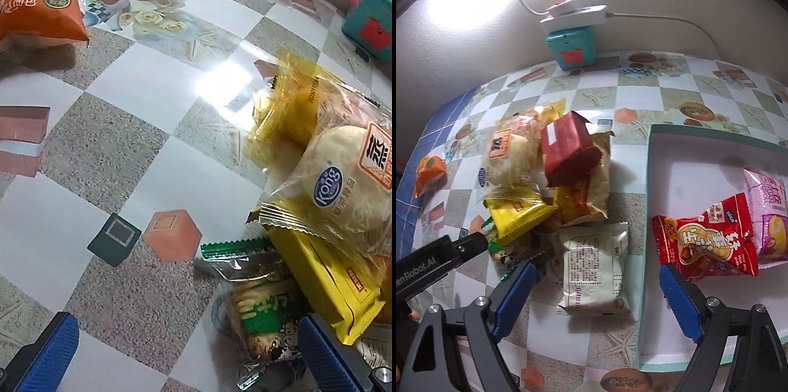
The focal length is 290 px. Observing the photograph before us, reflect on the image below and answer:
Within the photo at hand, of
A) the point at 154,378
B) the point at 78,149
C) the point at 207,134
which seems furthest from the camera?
the point at 207,134

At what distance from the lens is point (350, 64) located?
10.08 inches

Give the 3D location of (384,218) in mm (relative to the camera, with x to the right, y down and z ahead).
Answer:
(96, 8, 123)

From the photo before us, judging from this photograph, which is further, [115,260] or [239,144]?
[239,144]

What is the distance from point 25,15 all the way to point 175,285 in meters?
0.202

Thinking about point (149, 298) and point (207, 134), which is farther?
point (207, 134)

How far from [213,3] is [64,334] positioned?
290 millimetres

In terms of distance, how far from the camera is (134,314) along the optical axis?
0.452 feet

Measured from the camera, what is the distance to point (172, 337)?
0.138 m

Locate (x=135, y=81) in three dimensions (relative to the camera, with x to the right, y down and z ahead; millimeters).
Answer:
(-40, -80, 183)

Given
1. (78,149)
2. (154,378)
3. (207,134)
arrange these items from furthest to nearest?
(207,134) → (78,149) → (154,378)

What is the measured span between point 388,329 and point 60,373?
22.2cm

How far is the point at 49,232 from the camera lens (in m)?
0.141

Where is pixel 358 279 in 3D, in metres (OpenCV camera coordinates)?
(0.088, 0.042, 0.132)

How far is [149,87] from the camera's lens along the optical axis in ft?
0.603

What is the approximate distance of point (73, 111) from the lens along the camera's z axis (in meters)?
0.166

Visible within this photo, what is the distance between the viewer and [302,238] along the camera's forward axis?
13.1 centimetres

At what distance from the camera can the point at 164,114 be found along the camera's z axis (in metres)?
0.179

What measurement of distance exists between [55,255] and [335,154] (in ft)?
0.499

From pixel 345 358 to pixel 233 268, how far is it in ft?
0.266

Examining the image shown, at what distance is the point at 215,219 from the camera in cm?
16.4

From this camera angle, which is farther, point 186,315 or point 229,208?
point 229,208
